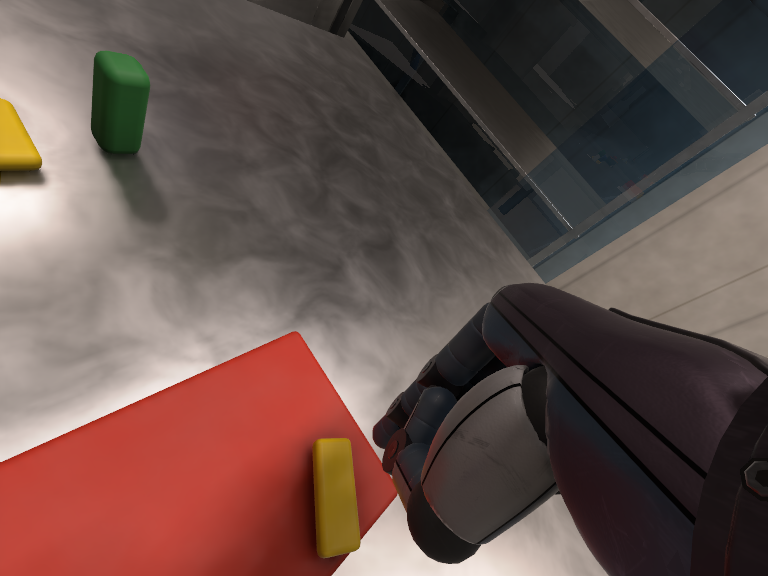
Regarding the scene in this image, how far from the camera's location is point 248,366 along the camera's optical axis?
184 mm

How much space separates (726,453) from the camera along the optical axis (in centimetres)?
3.9

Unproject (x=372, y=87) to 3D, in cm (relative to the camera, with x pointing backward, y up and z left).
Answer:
(-67.8, 38.2, 2.2)

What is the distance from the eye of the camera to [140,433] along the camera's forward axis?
144 millimetres

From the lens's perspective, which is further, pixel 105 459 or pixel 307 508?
pixel 307 508

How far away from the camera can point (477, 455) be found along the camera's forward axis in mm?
72

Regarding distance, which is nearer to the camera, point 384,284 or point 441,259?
point 384,284

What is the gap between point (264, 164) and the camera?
14.82 inches

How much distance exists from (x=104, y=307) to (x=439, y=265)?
1.157ft

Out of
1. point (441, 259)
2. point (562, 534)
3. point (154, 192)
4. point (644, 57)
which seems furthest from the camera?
point (644, 57)

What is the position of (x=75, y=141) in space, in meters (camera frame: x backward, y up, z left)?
(-0.267, 0.110, 0.231)

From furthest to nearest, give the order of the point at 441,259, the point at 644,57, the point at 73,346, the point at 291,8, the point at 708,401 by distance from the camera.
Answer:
the point at 291,8 → the point at 644,57 → the point at 441,259 → the point at 73,346 → the point at 708,401

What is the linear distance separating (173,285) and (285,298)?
0.270 feet

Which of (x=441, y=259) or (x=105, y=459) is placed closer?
(x=105, y=459)

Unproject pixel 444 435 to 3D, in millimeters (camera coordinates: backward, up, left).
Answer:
(-80, -33, -14)

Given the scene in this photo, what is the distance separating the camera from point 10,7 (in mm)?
298

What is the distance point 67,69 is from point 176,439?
33.8 cm

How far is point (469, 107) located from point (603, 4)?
1.973 ft

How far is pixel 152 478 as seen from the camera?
13.9 cm

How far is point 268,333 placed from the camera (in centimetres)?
27.2

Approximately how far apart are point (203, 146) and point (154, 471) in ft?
0.981

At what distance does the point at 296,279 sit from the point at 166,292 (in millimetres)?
102

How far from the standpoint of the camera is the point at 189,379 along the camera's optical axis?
0.166m
